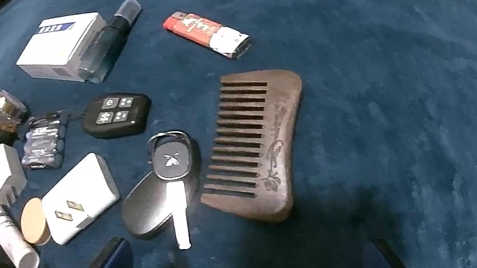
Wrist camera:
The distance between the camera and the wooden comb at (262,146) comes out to 16.1 centimetres.
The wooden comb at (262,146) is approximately 5.0 centimetres in width.
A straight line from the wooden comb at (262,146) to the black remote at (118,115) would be 10.7 centimetres long.
